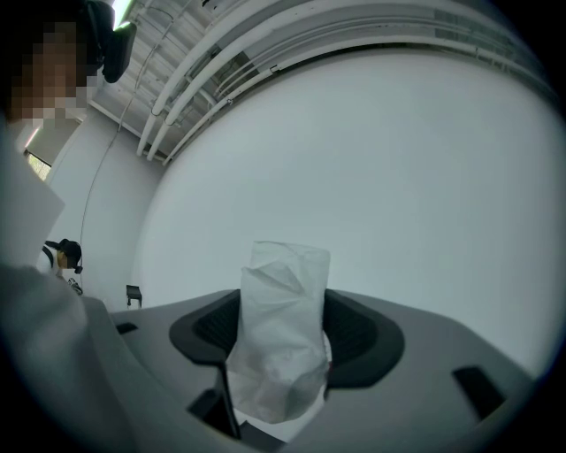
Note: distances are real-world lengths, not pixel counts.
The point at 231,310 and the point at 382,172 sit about 23.4 centimetres from each other.
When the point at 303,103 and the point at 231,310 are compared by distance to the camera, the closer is the point at 231,310.
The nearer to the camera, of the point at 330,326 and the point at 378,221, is the point at 330,326.
